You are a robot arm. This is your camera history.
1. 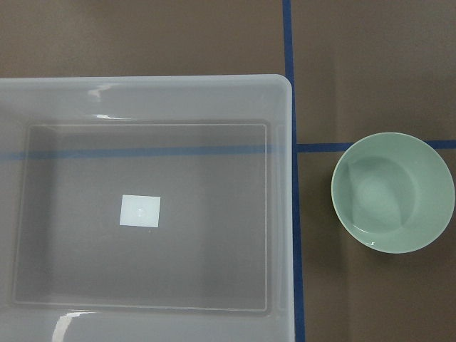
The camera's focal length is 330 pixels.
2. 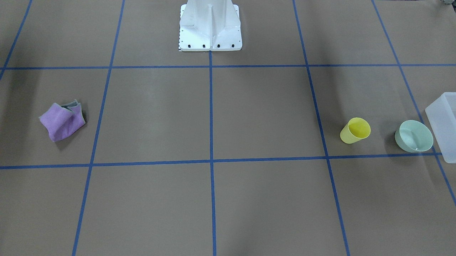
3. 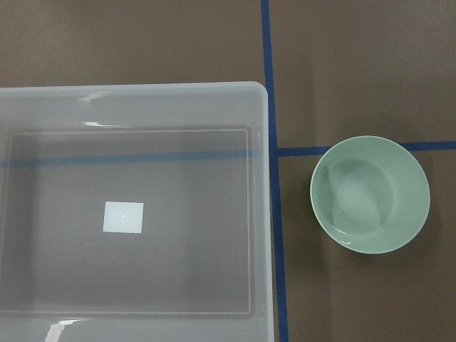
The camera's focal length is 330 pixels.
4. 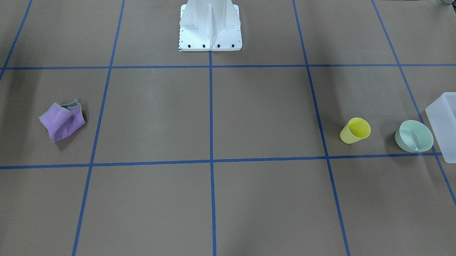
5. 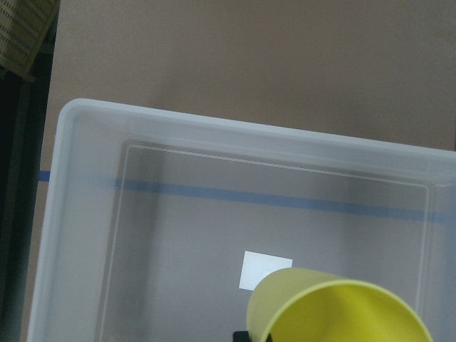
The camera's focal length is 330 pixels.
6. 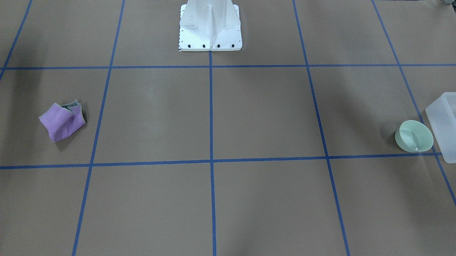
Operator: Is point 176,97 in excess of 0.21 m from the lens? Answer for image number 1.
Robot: Yes
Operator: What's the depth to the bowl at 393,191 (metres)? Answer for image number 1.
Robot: 0.368 m
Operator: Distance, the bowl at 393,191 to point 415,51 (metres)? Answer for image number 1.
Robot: 0.166 m
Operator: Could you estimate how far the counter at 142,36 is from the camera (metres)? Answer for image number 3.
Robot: 0.412 m
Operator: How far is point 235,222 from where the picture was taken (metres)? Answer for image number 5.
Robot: 0.307 m
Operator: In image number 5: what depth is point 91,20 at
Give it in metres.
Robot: 0.313 m
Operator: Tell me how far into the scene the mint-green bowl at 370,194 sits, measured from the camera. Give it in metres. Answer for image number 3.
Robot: 0.376 m
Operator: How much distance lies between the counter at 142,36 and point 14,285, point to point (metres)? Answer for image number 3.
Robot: 0.330 m
